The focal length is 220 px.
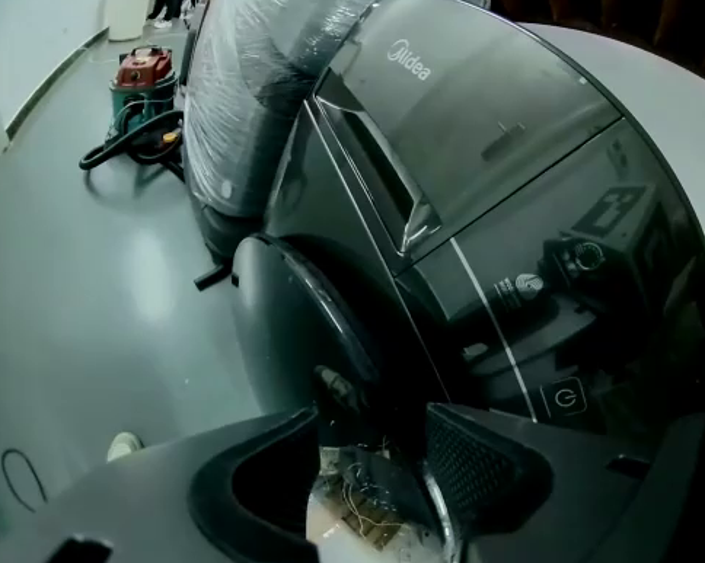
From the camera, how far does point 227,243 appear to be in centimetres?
67.7

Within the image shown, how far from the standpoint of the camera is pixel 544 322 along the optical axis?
0.067 m

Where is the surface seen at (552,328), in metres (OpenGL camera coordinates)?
(0.077, -0.017, -0.064)

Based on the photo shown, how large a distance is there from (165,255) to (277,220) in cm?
71.6

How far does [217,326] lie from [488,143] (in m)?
0.798

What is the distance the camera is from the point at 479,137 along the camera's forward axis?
7.9 cm

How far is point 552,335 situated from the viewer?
2.54 inches

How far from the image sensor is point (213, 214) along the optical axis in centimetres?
61.4

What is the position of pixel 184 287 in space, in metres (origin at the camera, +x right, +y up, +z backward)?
(-0.586, -0.010, -0.667)

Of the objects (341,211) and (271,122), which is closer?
(341,211)

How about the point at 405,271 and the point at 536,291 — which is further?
the point at 405,271

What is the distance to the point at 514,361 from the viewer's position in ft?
0.253

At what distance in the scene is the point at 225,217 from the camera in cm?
61.2

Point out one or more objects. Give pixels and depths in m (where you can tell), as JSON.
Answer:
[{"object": "floor", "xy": [58, 285]}, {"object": "control knob", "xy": [528, 285], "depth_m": 0.072}]

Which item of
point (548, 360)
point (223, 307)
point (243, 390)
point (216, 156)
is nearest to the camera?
point (548, 360)

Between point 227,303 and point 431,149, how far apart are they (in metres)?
0.777

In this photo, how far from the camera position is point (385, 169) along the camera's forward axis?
12.7 centimetres
